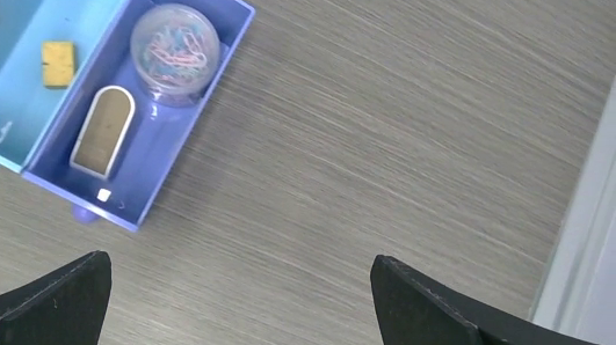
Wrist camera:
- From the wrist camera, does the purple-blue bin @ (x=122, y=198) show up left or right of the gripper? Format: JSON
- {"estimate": "left"}
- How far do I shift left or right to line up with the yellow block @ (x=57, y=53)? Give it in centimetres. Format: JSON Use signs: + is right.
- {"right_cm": -13.5}
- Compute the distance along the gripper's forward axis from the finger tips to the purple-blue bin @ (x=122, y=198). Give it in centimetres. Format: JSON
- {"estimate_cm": 14.7}
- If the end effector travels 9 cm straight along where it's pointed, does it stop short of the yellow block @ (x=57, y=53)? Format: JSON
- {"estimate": true}
